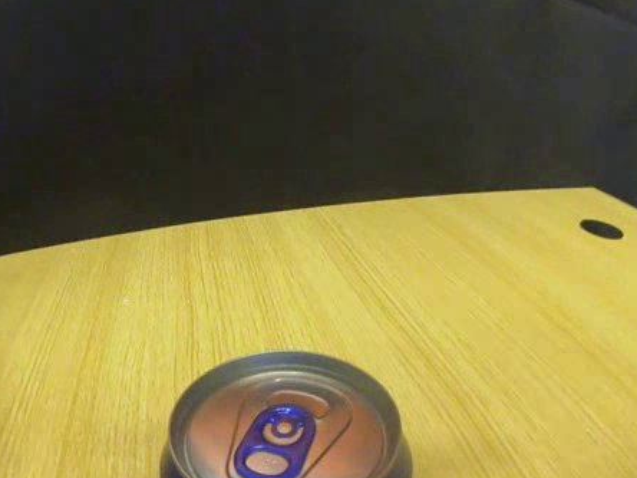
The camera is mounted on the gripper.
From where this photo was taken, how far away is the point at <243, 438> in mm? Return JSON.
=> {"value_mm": 99}
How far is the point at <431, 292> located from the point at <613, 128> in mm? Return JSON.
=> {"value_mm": 425}
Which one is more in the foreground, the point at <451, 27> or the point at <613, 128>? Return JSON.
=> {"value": "point at <451, 27>"}
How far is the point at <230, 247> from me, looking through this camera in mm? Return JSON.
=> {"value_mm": 440}
